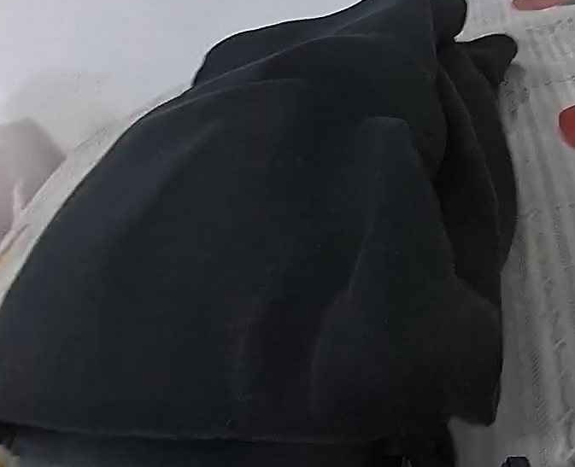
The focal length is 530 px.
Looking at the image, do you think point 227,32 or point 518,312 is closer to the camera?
point 518,312

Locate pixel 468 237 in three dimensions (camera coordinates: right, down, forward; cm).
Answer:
(6.0, 0.1, 16.9)

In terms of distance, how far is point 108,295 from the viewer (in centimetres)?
19.7

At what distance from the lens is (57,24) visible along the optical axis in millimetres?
663

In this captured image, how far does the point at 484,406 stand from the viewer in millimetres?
126

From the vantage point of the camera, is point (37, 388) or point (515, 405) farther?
point (37, 388)

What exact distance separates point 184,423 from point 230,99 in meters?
0.14

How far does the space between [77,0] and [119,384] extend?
0.65 metres

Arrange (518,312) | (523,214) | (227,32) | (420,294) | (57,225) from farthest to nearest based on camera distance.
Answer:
(227,32)
(57,225)
(523,214)
(518,312)
(420,294)

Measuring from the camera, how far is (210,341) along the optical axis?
0.16 m

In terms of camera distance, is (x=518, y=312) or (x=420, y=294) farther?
(x=518, y=312)

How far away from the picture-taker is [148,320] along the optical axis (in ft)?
0.58

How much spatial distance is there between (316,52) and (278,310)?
0.410 feet

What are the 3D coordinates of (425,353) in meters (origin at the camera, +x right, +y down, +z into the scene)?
(0.034, 0.030, 0.124)

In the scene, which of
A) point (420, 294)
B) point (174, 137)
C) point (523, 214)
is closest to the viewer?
point (420, 294)

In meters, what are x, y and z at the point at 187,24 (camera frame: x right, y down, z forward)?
(-0.143, -0.270, 0.636)

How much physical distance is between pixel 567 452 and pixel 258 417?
0.288ft

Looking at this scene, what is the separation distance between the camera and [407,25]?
23.2 centimetres

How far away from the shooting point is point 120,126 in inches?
27.50

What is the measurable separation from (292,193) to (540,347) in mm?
96

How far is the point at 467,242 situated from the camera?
16.8 centimetres

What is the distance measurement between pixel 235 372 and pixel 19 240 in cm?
53.6

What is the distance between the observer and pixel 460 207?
176 mm
